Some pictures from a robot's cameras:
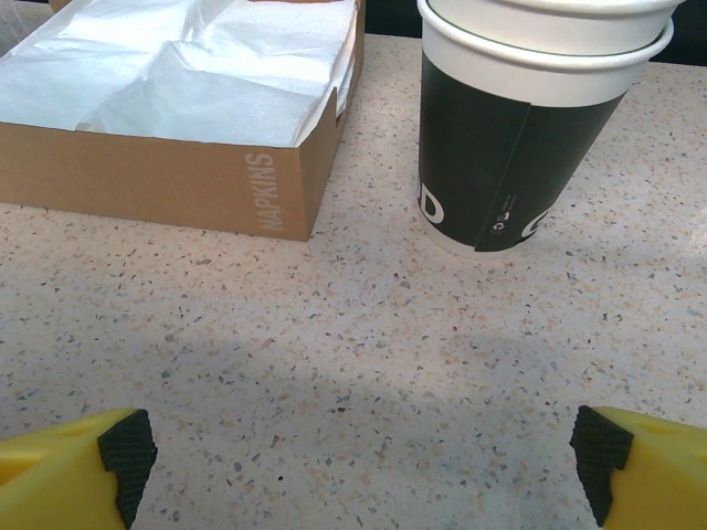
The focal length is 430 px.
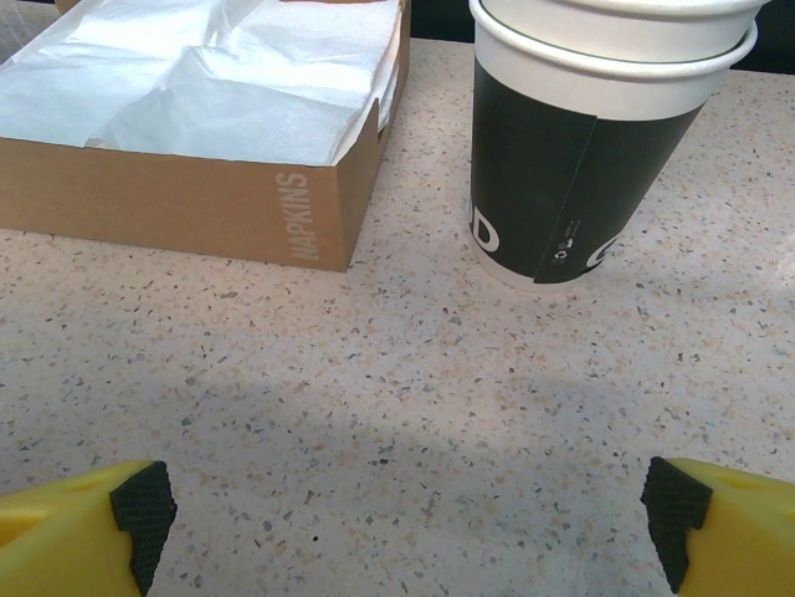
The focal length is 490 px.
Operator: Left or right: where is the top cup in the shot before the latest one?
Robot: right
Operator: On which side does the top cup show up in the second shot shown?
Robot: right
